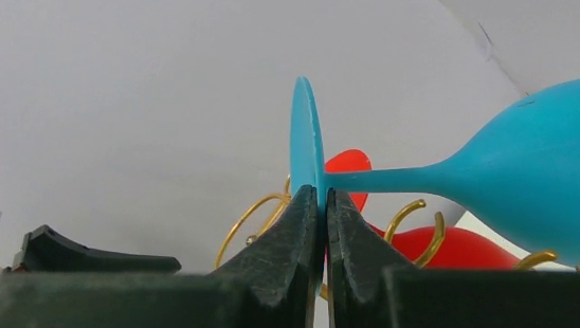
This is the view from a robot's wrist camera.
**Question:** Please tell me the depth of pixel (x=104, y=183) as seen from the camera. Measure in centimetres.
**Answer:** I'd say 56.4 centimeters.

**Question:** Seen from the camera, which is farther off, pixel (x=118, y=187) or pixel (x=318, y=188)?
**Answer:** Farther: pixel (x=118, y=187)

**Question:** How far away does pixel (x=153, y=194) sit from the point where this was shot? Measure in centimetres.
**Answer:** 58.0 centimeters from the camera.

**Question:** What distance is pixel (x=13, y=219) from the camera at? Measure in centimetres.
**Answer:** About 55.3 centimeters from the camera.

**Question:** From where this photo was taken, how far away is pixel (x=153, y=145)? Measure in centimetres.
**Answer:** Close to 56.4 centimeters.

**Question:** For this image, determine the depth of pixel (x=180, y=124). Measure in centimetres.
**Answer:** Pixel (x=180, y=124) sits about 56.3 centimeters away.

